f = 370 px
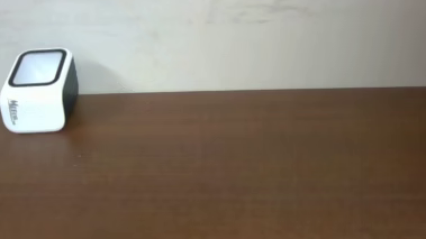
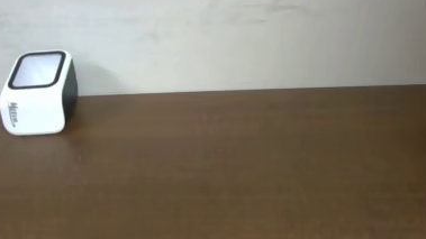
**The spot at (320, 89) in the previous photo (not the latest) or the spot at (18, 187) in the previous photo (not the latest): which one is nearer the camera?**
the spot at (18, 187) in the previous photo (not the latest)

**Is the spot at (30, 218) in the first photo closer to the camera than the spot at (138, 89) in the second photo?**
yes

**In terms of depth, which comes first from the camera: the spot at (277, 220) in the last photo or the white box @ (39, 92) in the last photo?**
the spot at (277, 220) in the last photo

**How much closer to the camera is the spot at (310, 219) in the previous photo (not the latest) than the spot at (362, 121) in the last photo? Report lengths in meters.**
0.169 meters

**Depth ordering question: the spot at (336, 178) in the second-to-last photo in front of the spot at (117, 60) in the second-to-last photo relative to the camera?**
yes

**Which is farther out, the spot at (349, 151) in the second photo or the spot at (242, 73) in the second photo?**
the spot at (242, 73) in the second photo

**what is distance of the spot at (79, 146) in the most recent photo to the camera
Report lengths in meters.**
0.482 meters

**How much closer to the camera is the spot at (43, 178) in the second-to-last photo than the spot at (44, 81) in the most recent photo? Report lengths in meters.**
0.100 meters

